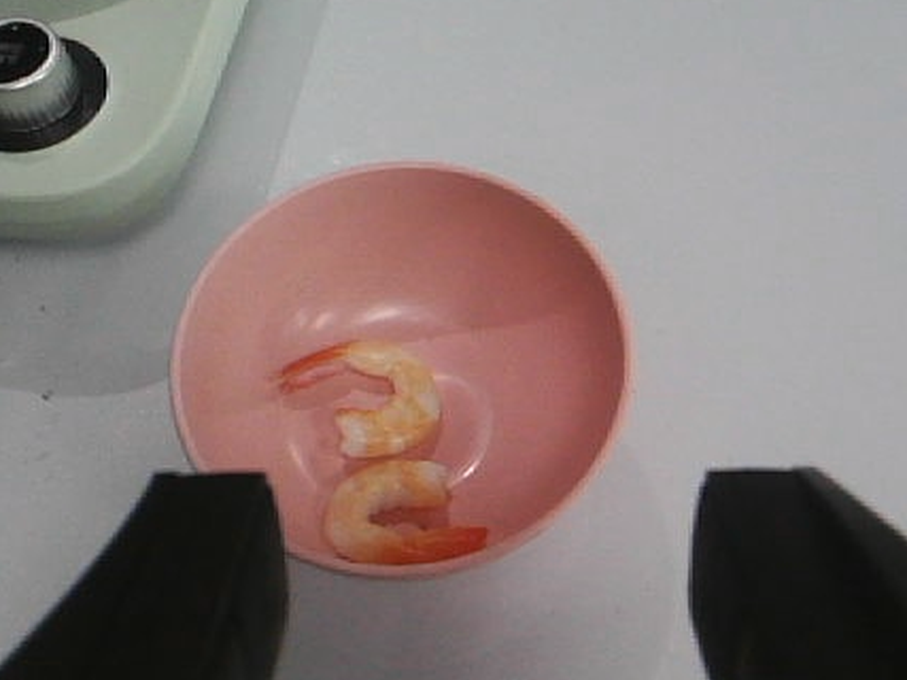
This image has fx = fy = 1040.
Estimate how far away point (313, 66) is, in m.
0.443
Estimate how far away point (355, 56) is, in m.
0.446
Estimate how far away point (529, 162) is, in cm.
41.7
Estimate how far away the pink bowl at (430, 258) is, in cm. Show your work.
True span ≈ 13.0 cm
Opposite edges: (249, 224), (560, 507)
Apparent span = √((560 - 249)² + (507 - 224)²) = 420 px
Depth = focal length · true span / apparent span = 1040 · 13.0 / 420 = 32.2 cm
